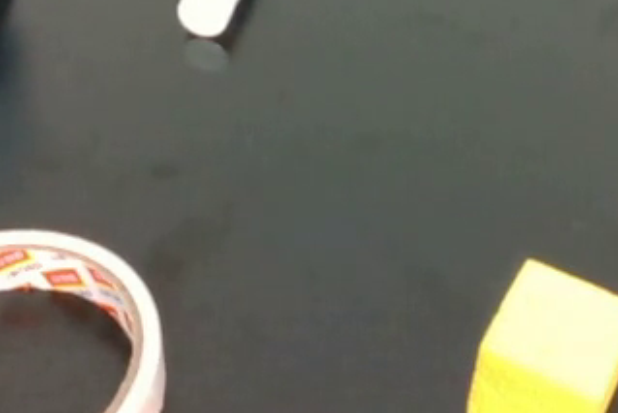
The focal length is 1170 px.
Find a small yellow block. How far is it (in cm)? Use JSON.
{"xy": [553, 351], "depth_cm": 34.0}
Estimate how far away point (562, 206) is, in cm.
43.2
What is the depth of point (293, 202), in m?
0.42
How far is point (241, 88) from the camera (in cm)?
47.1
